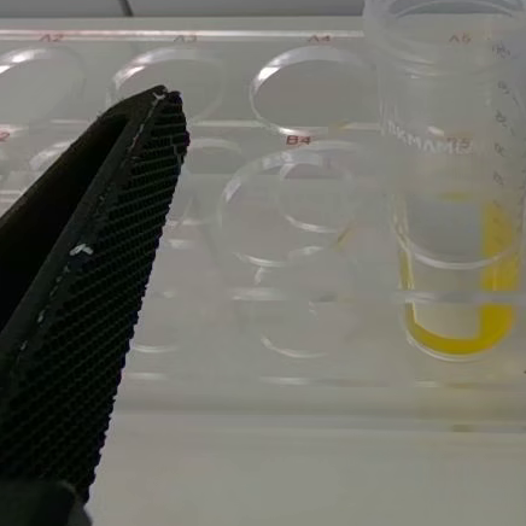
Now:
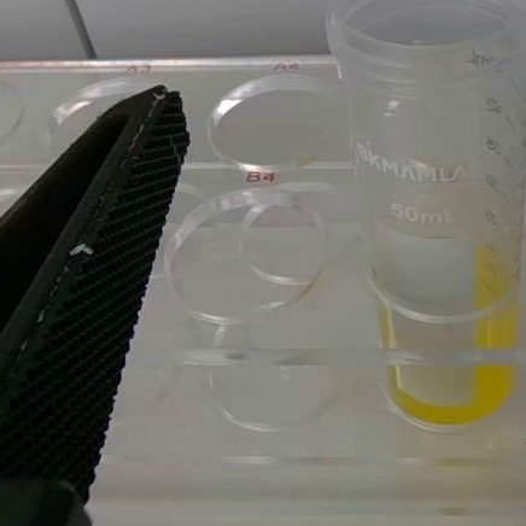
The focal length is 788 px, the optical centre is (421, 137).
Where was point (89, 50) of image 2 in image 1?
[125, 5]
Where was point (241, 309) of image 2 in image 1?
[276, 252]
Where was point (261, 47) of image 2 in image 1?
[287, 9]
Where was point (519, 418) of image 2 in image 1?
[519, 350]
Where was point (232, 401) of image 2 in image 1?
[269, 331]
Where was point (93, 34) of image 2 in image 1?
out of view
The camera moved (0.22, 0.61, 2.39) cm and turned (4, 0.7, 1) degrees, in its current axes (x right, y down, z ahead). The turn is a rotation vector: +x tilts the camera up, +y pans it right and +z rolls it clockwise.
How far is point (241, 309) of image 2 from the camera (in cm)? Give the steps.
In image 1: (276, 252)
Lens distortion: small
With the camera's turn undone = (276, 252) rotated by (-4, -0.7, -1) degrees = (267, 312)
Disparity in x = 267 − 241 = 26 px
Pixels from centre = 267 − 421 = -154 px
Depth = (focal length × move right − pixels from centre × move ahead) / disparity = (788 × 0.22 − (-154) × 2.39) / 26 = (173.36 − (-368.06)) / 26 = 541.42 / 26 = 20.8 cm
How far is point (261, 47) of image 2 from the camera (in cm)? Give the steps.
In image 1: (287, 9)
Lens distortion: small
With the camera's turn undone = (287, 9) rotated by (-4, -0.7, -1) degrees = (277, 67)
Disparity in y = 67 − 47 = 20 px
Pixels from centre = 67 − 137 = -70 px
Depth = (focal length × move down − pixels from centre × move ahead) / disparity = (788 × 0.61 − (-70) × 2.39) / 20 = (480.68 − (-167.3)) / 20 = 647.98 / 20 = 32.4 cm
